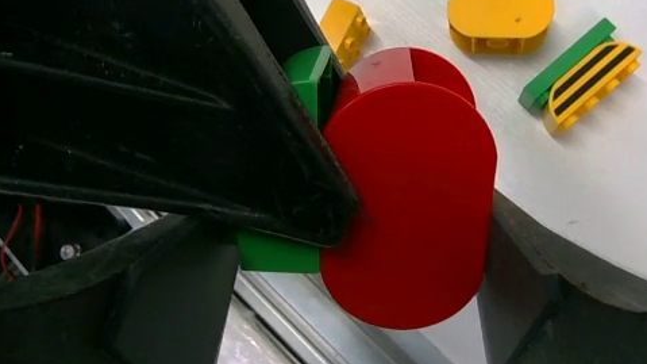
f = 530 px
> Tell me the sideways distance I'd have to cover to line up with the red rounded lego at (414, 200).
0.015 metres right
